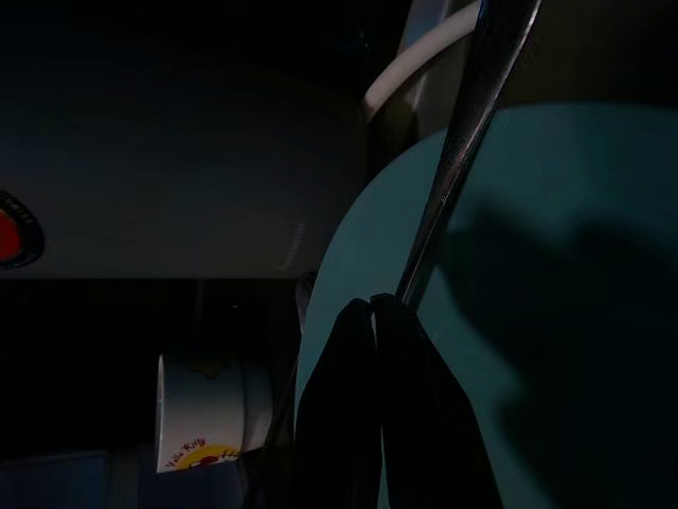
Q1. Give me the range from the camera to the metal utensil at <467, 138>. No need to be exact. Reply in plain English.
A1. Close to 116 mm.

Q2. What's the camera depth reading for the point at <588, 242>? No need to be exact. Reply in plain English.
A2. It's 95 mm away.

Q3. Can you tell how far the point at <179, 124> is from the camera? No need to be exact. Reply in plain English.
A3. Roughly 165 mm from the viewpoint.

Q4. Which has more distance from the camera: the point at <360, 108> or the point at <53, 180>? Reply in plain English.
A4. Farther: the point at <360, 108>

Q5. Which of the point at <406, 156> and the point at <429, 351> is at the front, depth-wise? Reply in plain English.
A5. The point at <429, 351> is in front.

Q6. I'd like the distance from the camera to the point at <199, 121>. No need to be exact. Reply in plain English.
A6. 169 mm from the camera.

